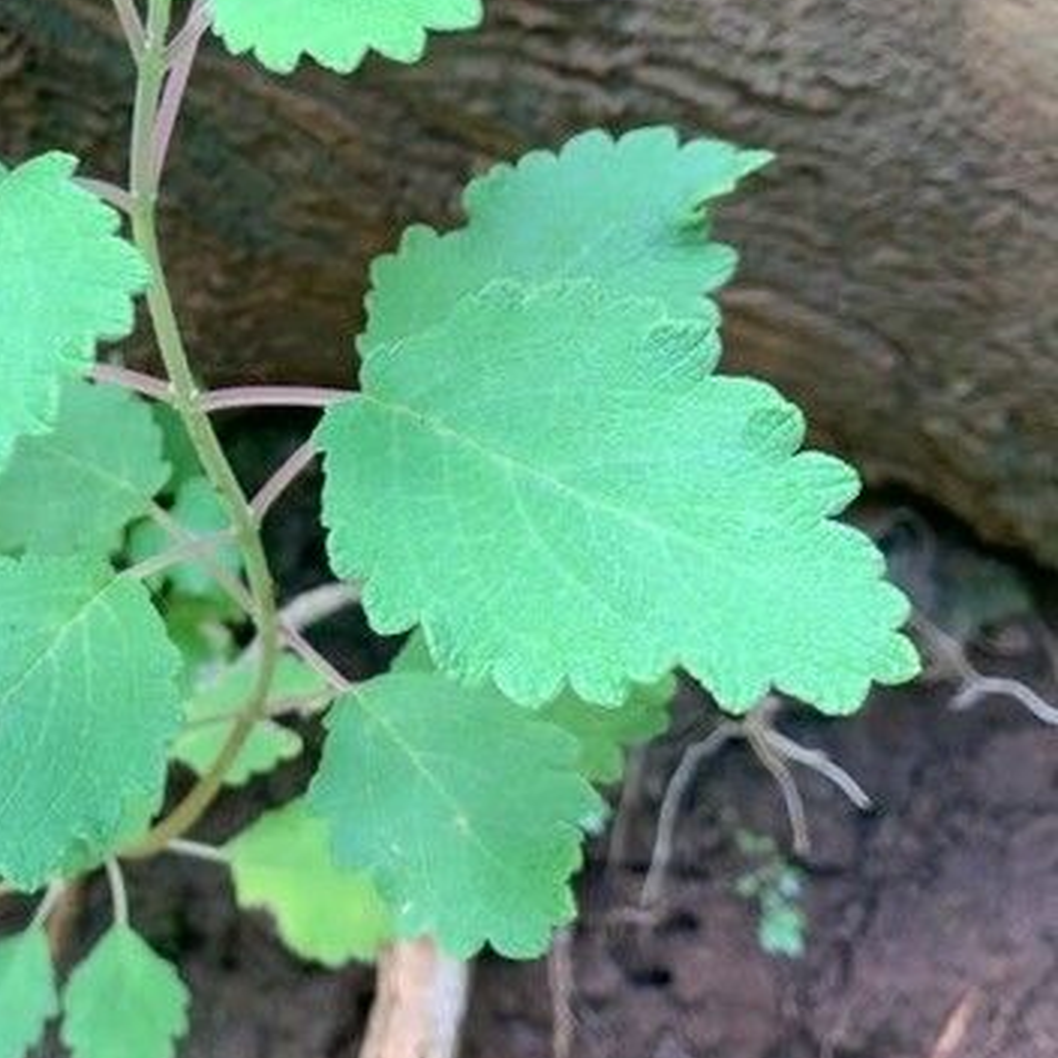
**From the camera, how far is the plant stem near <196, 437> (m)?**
That's 0.559 metres.

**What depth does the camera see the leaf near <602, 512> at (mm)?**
Estimated at 512 millimetres.

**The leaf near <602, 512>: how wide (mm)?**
71 millimetres or so.

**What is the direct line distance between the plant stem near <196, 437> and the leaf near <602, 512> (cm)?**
They're about 8.5 centimetres apart.

